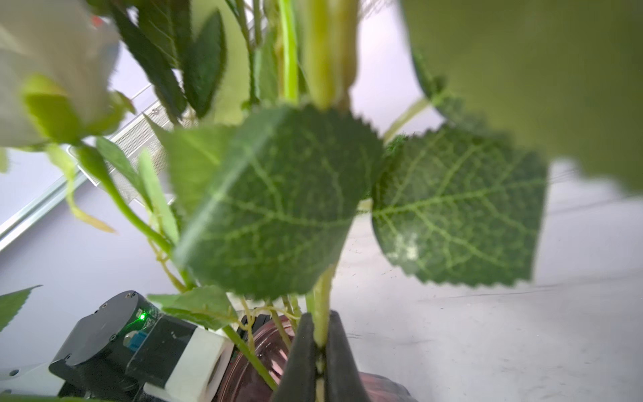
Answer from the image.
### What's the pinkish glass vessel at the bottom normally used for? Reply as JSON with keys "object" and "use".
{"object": "vase", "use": "holding and displaying flowers"}

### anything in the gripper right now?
Yes, a green plant stem is between its jaws.

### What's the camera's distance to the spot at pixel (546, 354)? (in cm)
23.5 cm

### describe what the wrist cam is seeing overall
Close-up of leafy green stems with serrated leaves and a white flower at the upper left, over a pale, lightly veined surface. Dark gripper jaws come in from the bottom center, with a pinkish glass vessel behind them. At the lower left there's a black and white device with a small green light on it.

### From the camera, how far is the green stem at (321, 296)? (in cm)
7.9 cm

